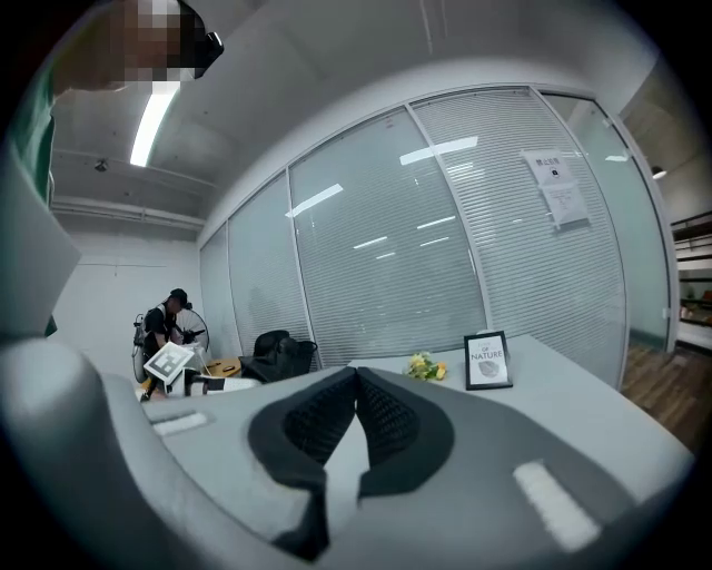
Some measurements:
depth reading for pixel (448,259)	32 inches
lens-to-pixel (473,169) distance	29 inches
pixel (235,231) observed depth	64 inches
Euclidean distance pixel (355,345) to pixel (448,259)	30 inches
pixel (210,190) depth (from camera)	82 inches
pixel (292,155) depth from viewpoint	51 inches
distance pixel (473,169) to pixel (210,190)	139 inches
estimated depth of pixel (355,345)	41 inches
